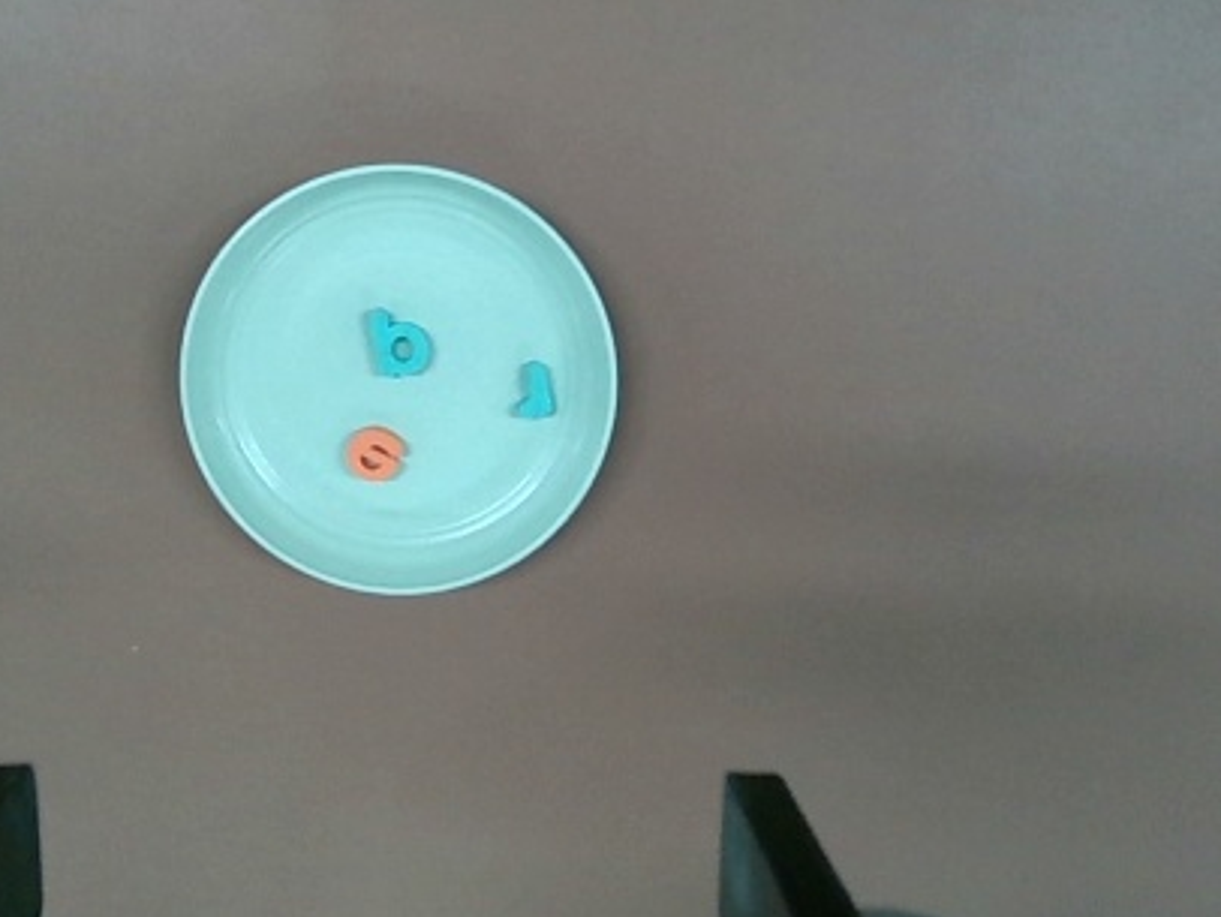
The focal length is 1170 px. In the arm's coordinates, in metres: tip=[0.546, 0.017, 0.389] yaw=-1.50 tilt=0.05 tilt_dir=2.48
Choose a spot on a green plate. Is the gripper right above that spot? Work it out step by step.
Green plate: pixel (275, 293)
Spot straight below the gripper: (466, 373)
Error right in the image ≈ -0.087 m
Error up in the image ≈ 0.039 m
Image right, in the arm's axes = (cos(yaw), sin(yaw)) = (cos(-1.50), sin(-1.50)) = (0.071, -0.997)
Image up, in the arm's axes = (-sin(yaw), cos(yaw)) = (0.997, 0.071)
Move = error right × image right + error up × image up = -0.087 × (0.071, -0.997) + 0.039 × (0.997, 0.071) = (0.033, 0.090) m
Goal = tip + move = (0.546, 0.017) + (0.033, 0.090) = (0.579, 0.107) m
Length of the move = √(0.033² + 0.090²) = 0.096 m
Lined up (within 0.02 m)? 0.096 ≥ 0.02, so no
